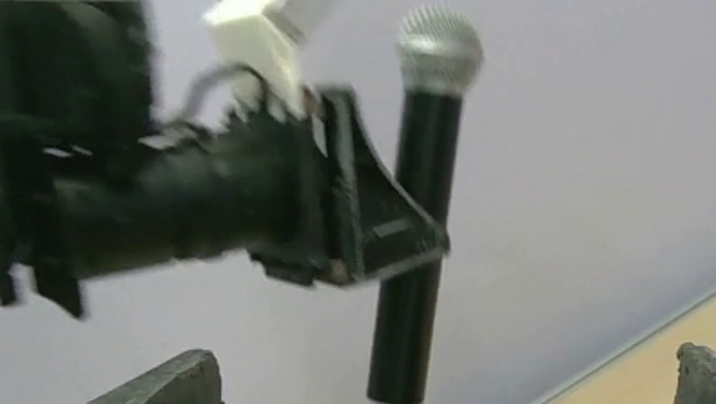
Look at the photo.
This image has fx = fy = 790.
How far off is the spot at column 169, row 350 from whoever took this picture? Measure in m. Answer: 0.704 meters
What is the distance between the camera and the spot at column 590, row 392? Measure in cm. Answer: 75.1 centimeters
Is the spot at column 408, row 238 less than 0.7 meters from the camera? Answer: Yes
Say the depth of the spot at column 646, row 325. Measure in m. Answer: 0.860 meters
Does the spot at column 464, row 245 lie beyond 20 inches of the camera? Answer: Yes
